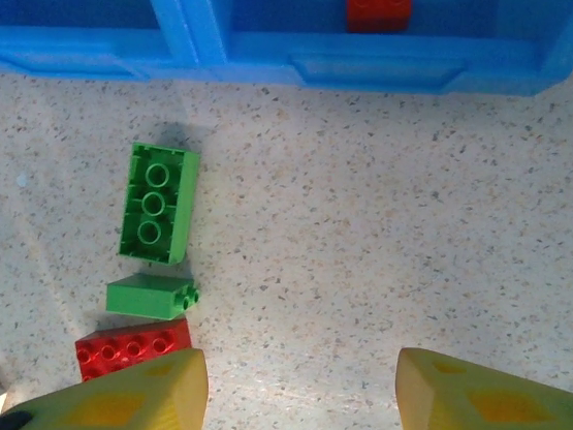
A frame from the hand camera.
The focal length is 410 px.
Query: I need to know: is the surface at (55, 350) nearer the camera than the surface at (443, 258) is?
Result: No
Query: Camera-to-small green brick @ (149, 296) range? Say it as you would aloud.
Result: Twenty-two centimetres
Query: From where this photo was taken, how far away is the surface at (30, 32)? Say it as you would aloud.
Result: Nineteen centimetres
Query: I'd like to know the distance between the surface at (55, 350) and the small green brick @ (149, 296). Say it as you would aloud.
Result: Ten centimetres
Query: Is the surface at (144, 128) nearer than 10 centimetres to the camera or not?
Result: No
Query: Which sits closer to the camera, the surface at (292, 69) or the surface at (218, 273), in this frame?
Result: The surface at (292, 69)
Query: I want to know how far the surface at (513, 100) is from the camera. Say it as you would aloud.
Result: Twenty-one centimetres
